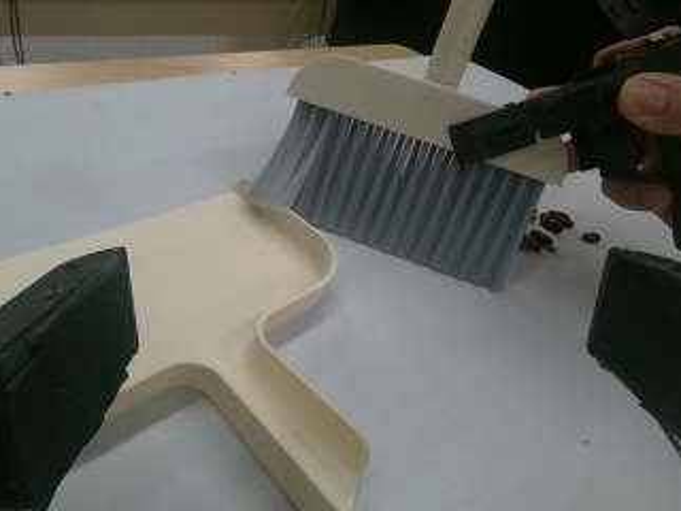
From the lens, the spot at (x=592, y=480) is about 19.6 centimeters away.
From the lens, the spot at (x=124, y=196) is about 26.3 centimeters away.
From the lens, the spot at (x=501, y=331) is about 25.4 centimeters away.
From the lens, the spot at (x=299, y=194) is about 27.8 centimeters away.
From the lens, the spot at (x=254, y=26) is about 164.8 centimeters away.
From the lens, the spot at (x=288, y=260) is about 24.9 centimeters away.
